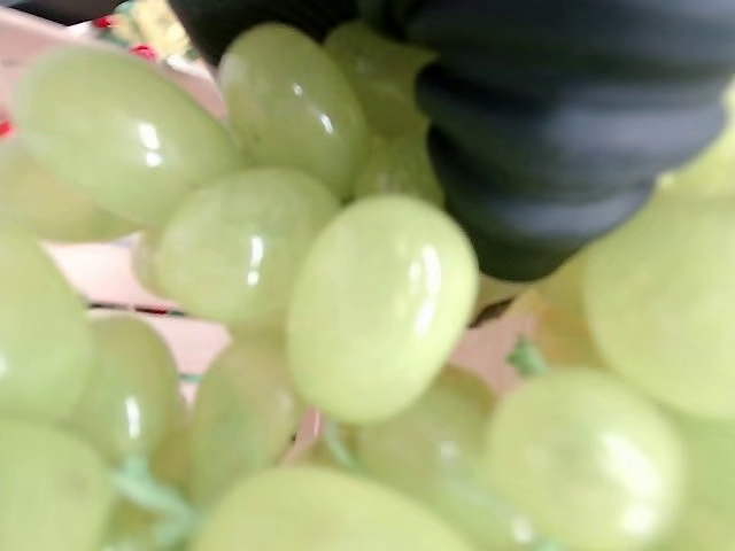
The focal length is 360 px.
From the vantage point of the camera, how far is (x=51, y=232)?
81mm

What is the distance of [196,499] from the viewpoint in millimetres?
85

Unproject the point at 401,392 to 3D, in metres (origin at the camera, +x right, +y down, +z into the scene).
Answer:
(0.005, 0.017, 0.064)

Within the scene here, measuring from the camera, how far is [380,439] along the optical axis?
0.075 metres

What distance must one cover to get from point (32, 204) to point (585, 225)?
4.31 inches

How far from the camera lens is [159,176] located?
0.222 feet

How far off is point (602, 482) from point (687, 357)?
0.091 feet

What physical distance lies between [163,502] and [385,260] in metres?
0.072

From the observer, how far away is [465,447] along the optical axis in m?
0.070

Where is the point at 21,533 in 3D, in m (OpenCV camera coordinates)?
(-0.060, 0.040, 0.060)

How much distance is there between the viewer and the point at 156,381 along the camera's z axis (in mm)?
90

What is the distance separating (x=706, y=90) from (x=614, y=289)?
3.6 cm

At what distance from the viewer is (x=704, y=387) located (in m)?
0.065

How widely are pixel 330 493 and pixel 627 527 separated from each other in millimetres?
52

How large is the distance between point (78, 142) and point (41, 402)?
50 millimetres

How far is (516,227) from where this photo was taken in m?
0.062

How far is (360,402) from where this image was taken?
6.4 cm

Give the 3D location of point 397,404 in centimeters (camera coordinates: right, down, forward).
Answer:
(0.4, 2.0, 6.5)
